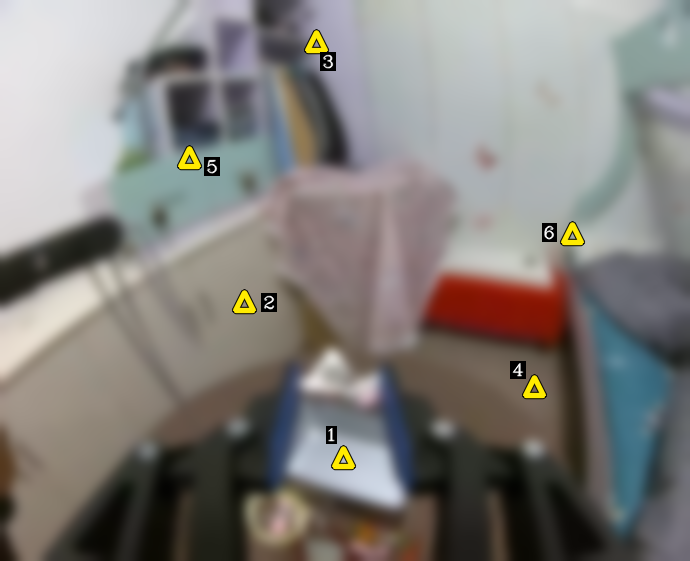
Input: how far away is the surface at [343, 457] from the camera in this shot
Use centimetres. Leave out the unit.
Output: 29.9
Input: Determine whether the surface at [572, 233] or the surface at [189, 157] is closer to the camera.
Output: surface at [189, 157]
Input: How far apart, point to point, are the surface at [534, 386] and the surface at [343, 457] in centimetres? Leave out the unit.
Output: 119.4
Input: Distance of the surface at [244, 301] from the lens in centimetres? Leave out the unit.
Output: 106.1
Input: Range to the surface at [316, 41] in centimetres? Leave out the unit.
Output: 128.8
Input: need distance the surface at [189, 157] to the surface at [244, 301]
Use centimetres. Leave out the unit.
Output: 54.3
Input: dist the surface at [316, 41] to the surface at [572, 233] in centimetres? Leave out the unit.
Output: 165.2
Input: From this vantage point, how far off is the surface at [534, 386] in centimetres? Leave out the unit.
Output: 110.3
